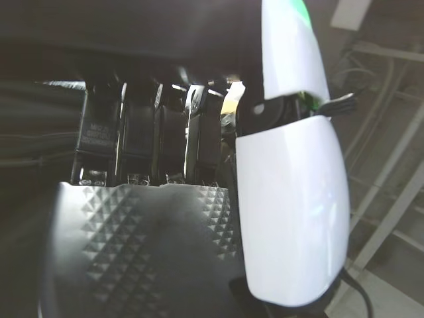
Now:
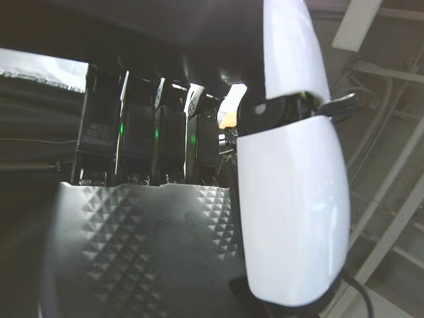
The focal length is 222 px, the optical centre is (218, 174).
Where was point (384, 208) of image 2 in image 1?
[385, 192]
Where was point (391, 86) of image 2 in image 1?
[392, 67]
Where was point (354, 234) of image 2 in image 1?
[354, 219]
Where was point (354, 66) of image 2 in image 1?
[355, 46]
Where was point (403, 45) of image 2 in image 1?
[405, 22]
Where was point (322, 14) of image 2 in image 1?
out of view
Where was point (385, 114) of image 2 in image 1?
[386, 97]
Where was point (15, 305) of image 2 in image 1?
[0, 310]
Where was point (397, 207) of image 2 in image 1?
[398, 190]
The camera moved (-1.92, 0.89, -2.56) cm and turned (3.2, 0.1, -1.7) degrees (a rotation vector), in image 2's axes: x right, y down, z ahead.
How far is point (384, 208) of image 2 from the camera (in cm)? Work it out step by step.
Match in image 1: (385, 192)
Lens distortion: small
Without the rotation = (385, 192) rotated by (-3.2, -0.1, 1.7) degrees = (385, 210)
Shift in y = 210 − 208 = 2 px, too small to triangulate
Depth by eye ≈ 212.5 cm
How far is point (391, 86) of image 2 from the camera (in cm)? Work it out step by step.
Match in image 1: (392, 67)
Lens distortion: too large to triangulate
Depth by eye ≈ 177.2 cm
